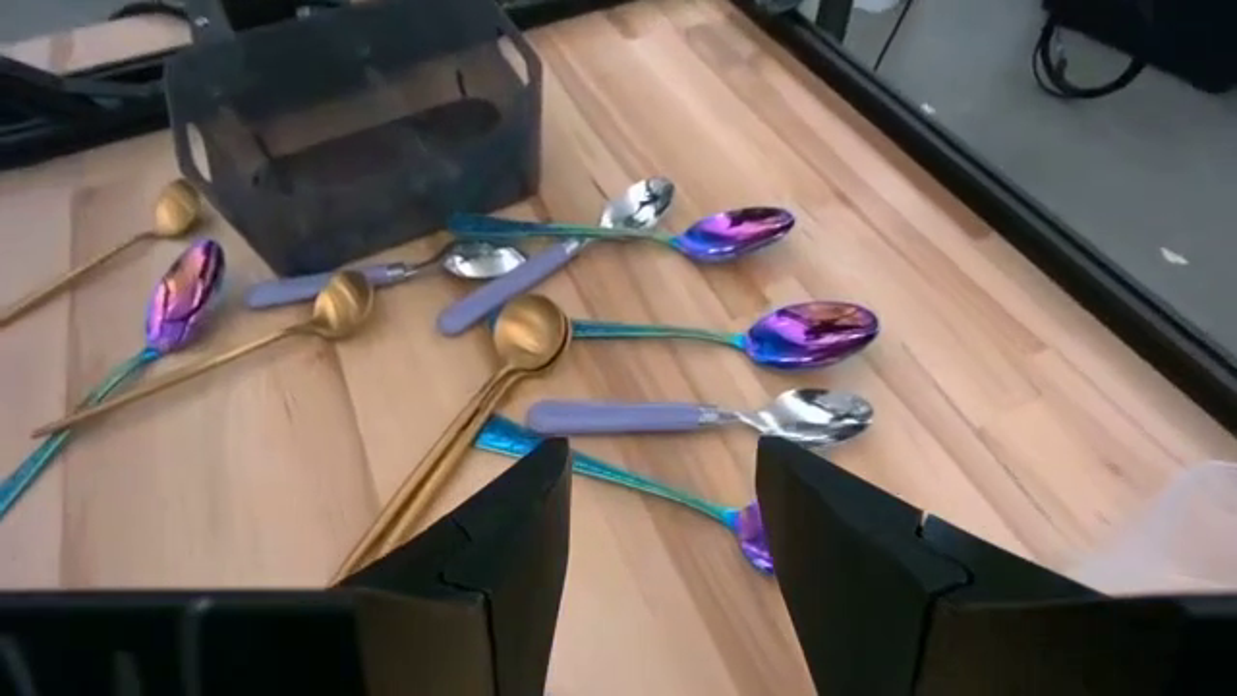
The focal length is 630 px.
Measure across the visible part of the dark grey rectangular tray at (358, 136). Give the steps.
Physical size ≈ 20.6 cm
Opposite edges: (172, 139), (540, 139)
Apparent size = 540 - 172 = 368 px
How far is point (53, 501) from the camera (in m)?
0.300
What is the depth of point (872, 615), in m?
0.071
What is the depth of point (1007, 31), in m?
2.103
